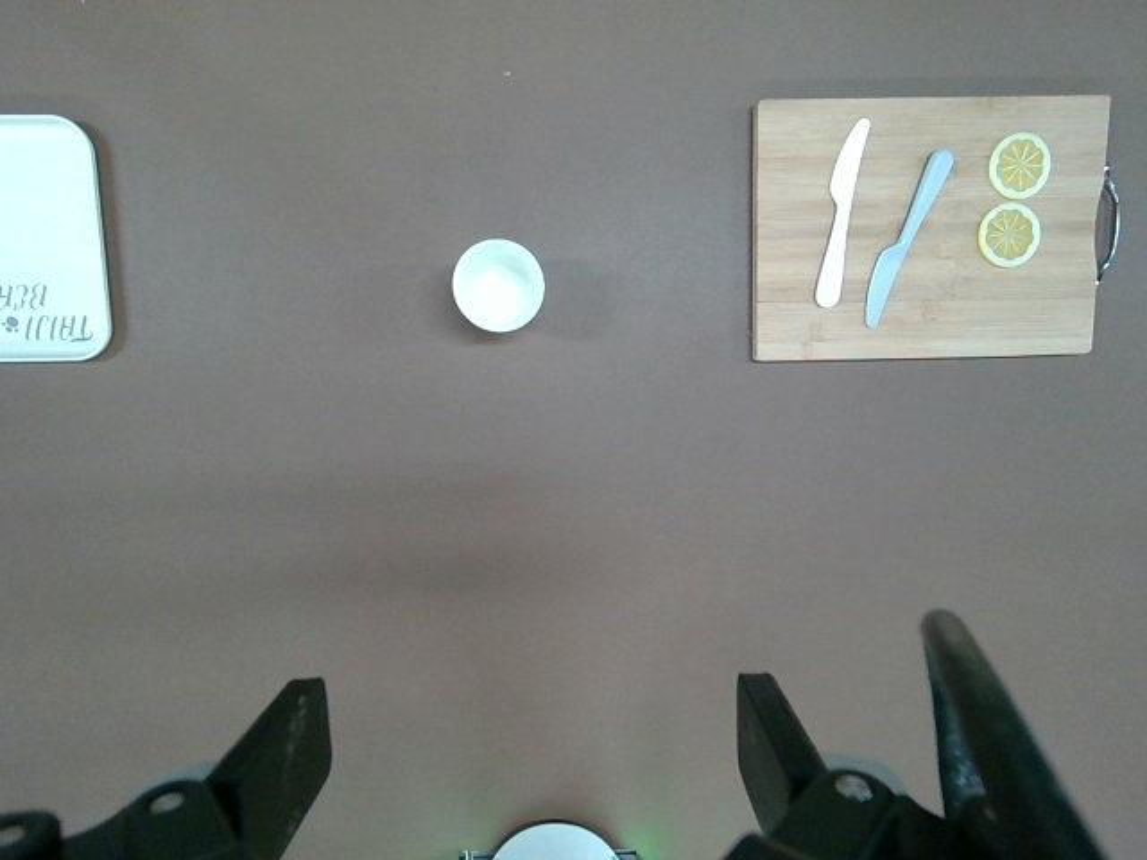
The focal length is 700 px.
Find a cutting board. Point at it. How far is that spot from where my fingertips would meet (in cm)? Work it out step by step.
Where the fingertips would meet: pixel (532, 685), depth ≈ 16.4 cm
Cutting board: pixel (957, 305), depth ≈ 66.5 cm
Forward = object depth − fingertip depth = 66.5 − 16.4 = 50.1 cm
Right of the fingertips ≈ 37.8 cm
Down from the fingertips ≈ -18.3 cm
Straight-line distance = √(forward² + right² + down²) = √(50.1² + 37.8² + (-18.3)²) = 65.4 cm
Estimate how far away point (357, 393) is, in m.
0.668
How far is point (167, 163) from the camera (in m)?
0.636
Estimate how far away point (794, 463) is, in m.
0.688
